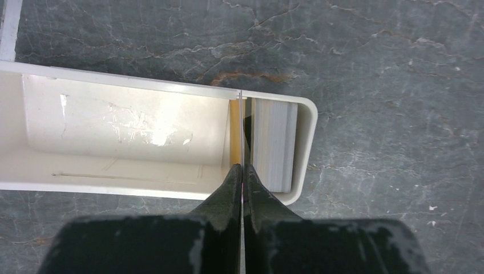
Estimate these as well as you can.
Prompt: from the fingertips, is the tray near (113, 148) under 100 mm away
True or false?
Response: False

